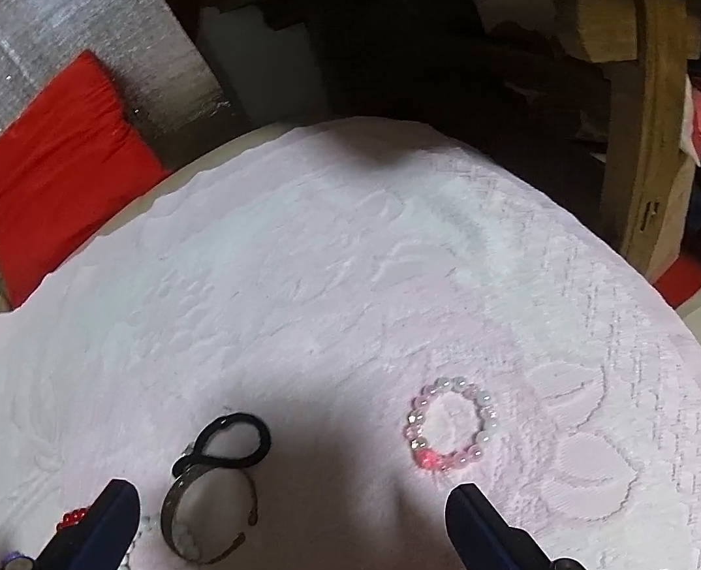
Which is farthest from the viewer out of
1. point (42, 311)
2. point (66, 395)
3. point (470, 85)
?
point (470, 85)

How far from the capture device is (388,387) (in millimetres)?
206

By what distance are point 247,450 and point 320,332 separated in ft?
0.273

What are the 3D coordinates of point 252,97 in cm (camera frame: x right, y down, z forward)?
(-20.7, -45.2, 85.5)

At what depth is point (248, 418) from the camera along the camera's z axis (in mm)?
213

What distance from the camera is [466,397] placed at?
0.622 ft

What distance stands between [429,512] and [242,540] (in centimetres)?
9.5

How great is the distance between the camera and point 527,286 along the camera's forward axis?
227 mm

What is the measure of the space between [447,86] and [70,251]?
0.727 meters

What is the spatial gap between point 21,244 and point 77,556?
2.590 ft

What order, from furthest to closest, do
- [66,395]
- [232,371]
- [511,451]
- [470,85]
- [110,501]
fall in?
[470,85], [66,395], [232,371], [511,451], [110,501]

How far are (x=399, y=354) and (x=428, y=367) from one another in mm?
19

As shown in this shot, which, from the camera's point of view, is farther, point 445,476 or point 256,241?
point 256,241

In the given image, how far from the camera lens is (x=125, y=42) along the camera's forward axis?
25.31 inches

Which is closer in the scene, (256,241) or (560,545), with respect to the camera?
(560,545)

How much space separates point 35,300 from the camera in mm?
460

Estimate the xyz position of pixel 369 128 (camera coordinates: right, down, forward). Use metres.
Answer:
(0.025, -0.177, 0.427)

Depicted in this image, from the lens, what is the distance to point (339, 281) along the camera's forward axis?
0.884 feet

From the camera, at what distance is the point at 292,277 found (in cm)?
28.5

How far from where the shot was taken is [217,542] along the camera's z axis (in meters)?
0.168

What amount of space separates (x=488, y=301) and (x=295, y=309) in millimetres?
123

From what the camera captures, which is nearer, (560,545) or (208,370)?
(560,545)

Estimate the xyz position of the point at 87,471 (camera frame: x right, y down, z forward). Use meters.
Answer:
(-0.187, 0.126, 0.217)
